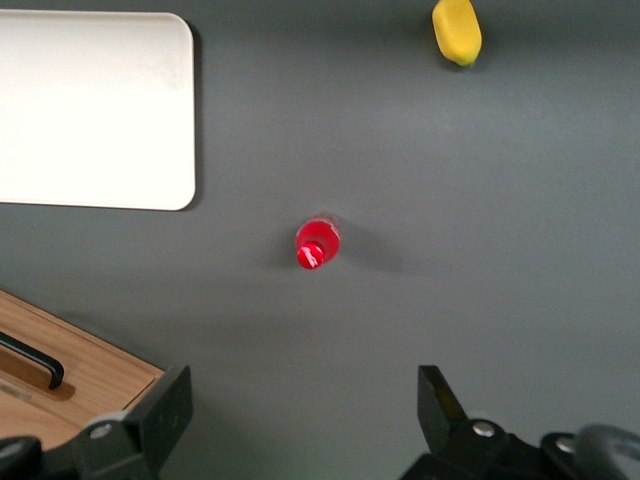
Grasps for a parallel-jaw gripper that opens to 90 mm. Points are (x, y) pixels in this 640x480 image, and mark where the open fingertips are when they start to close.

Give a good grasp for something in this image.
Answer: [[293, 236], [341, 257]]

